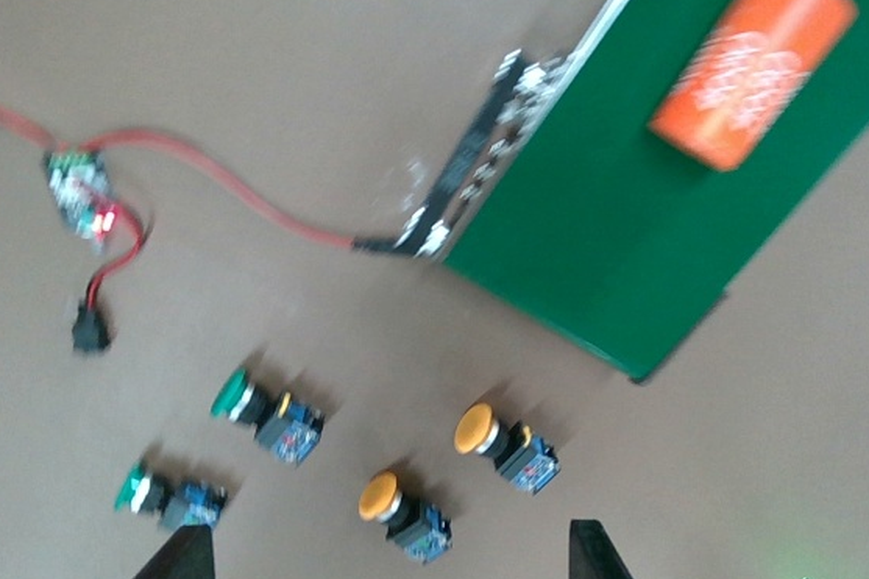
Query: So to get the yellow button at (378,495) to the orange cylinder, are we moving it closer to the camera or farther from the camera?
Result: closer
Query: Taking the orange cylinder as reference, does the yellow button lie to the right or left of it in the picture?
Result: left
Query: Which vertical direction in the image is the yellow button from the orange cylinder? Answer up or down.
Result: down
